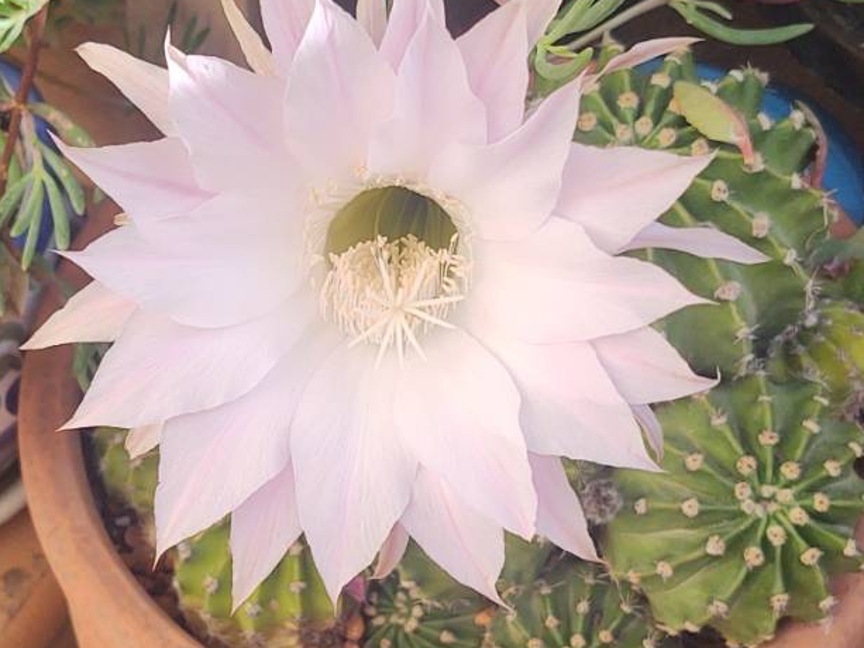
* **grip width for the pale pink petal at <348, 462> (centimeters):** 2.0
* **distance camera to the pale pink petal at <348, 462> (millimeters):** 330
